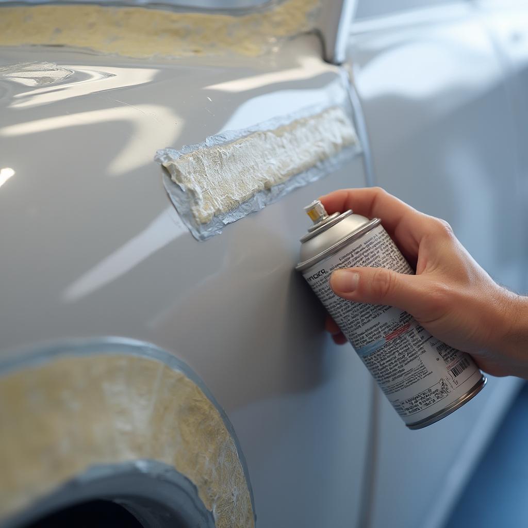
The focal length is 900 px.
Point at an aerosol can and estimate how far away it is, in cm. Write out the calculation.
Position in the image: (381, 327)
Edge pixels: (308, 206), (447, 414)
Apparent size = √((447 − 308)² + (414 − 206)²) = 250 px
Physical size ≈ 17.0 cm
Depth = focal length × physical size ÷ apparent size = 900 × 17.0 ÷ 250 = 61.2 cm
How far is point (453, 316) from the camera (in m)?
0.614
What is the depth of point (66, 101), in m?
0.558
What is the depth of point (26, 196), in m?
0.500
